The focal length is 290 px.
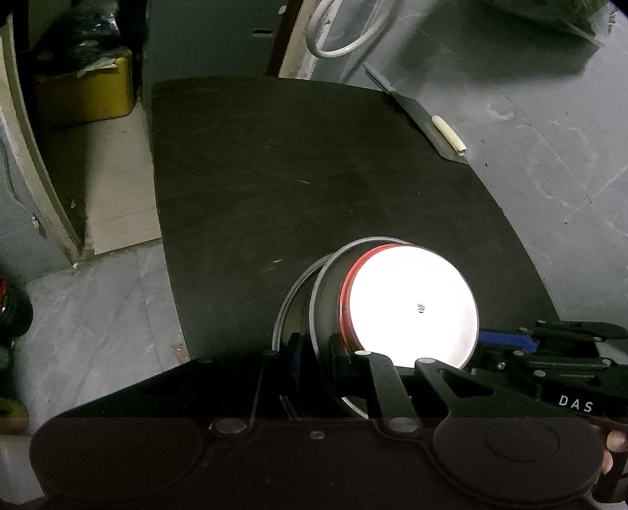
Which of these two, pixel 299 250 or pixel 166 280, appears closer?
pixel 299 250

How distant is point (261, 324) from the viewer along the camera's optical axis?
201mm

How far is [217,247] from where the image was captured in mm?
216

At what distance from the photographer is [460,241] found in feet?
1.08

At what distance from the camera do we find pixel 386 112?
0.43 meters

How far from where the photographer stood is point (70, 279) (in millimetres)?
761

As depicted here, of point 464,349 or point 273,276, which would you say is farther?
point 273,276

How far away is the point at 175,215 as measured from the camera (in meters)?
0.22

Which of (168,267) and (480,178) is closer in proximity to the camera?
(168,267)

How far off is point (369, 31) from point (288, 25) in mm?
223

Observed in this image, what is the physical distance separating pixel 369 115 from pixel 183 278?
358 millimetres

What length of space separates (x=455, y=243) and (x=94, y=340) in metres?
1.00

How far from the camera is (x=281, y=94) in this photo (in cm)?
35.1

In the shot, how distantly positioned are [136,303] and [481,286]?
95.3 centimetres

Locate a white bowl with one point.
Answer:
(411, 309)

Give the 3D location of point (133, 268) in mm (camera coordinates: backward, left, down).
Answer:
(-877, 638, 2)

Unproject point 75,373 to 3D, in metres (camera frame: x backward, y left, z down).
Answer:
(-0.641, 0.762, 0.333)

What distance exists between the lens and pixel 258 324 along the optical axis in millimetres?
200
